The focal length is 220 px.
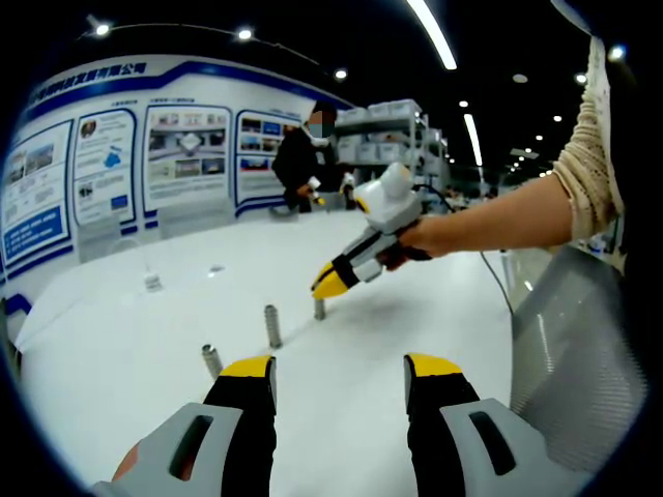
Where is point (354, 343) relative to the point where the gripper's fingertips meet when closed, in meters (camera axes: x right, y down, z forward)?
(0.020, 0.054, 0.145)

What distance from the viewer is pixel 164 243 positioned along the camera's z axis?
72.8cm

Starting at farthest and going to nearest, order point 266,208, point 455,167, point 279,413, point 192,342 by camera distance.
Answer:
point 455,167
point 266,208
point 192,342
point 279,413

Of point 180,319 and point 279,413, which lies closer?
point 279,413

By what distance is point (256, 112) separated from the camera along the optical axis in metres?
2.009

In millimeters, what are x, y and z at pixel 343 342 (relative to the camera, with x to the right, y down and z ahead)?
(9, 112, 263)

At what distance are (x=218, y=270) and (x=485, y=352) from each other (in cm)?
54.9

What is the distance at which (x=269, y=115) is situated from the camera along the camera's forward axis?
216.3 cm

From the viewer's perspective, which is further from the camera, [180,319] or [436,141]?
[436,141]

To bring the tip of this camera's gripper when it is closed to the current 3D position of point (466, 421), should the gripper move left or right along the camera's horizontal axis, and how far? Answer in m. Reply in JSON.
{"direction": "right", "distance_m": 0.038}

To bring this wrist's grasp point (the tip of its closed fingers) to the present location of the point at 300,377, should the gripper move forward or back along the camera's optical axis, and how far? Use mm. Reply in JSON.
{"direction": "forward", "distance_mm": 89}

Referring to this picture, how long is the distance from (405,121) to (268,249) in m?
2.387

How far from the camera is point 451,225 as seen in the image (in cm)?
25.2

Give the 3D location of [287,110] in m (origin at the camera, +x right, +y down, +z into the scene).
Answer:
(-0.620, -1.837, 2.326)

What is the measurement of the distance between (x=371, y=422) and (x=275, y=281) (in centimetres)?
33.7

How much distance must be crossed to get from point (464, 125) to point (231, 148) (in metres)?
4.808

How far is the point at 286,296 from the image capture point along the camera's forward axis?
374 mm

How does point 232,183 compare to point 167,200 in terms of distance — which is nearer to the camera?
point 167,200

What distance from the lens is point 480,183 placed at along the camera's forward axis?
429.6 cm

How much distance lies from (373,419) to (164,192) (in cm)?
221.5

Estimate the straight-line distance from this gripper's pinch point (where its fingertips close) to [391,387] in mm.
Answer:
118

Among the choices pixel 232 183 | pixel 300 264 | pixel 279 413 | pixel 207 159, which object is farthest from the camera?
pixel 232 183

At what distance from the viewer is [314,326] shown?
0.294m

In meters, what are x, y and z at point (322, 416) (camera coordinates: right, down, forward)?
(-0.012, 0.146, 0.158)

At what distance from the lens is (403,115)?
2064 millimetres

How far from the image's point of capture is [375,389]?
0.188 metres

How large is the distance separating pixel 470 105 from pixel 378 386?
15.886ft
